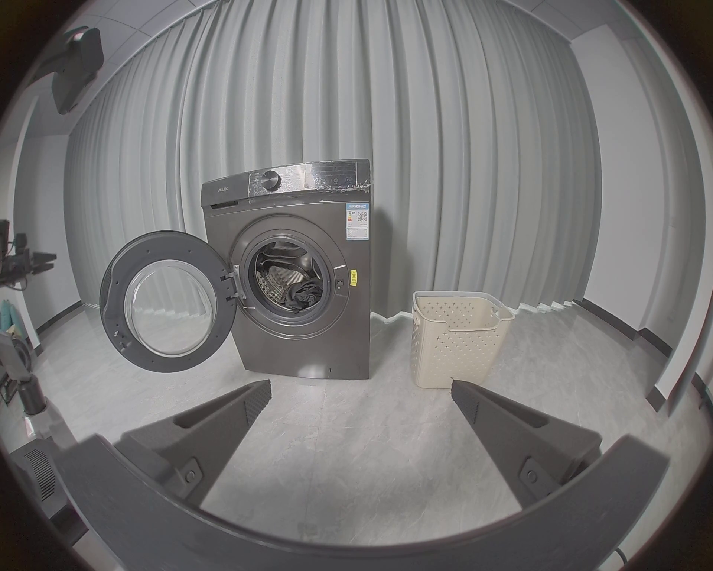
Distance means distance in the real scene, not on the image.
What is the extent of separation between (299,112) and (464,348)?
4.730 ft

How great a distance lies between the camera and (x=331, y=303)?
2.169ft

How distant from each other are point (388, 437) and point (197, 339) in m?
0.730

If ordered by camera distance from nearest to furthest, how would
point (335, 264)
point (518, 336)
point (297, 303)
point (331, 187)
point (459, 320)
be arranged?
1. point (331, 187)
2. point (335, 264)
3. point (297, 303)
4. point (459, 320)
5. point (518, 336)

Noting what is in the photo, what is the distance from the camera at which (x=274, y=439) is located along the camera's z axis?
0.523m

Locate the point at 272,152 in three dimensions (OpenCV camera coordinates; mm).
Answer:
(-485, -766, 928)

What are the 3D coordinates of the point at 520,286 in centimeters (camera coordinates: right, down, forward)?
(127.0, 0.7, 120.7)

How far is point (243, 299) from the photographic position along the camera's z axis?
0.674m

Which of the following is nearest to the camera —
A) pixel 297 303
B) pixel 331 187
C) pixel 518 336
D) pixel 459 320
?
pixel 331 187

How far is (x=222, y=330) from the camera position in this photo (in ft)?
1.958

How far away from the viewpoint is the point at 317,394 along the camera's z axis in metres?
0.726

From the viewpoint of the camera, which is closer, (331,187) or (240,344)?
(331,187)

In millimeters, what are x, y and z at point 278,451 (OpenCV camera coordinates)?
(-257, 550, 483)

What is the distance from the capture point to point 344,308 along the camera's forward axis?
66.2 cm

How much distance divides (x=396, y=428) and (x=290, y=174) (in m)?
0.901

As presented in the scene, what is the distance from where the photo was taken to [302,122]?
2.915ft

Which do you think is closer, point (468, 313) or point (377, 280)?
point (468, 313)

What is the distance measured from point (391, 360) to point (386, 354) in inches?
1.92

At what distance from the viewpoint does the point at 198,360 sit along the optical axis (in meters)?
0.528

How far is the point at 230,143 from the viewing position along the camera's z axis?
0.873 meters

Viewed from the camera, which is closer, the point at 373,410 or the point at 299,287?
the point at 373,410

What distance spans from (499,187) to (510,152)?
25.6 cm

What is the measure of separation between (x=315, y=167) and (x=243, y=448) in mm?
944
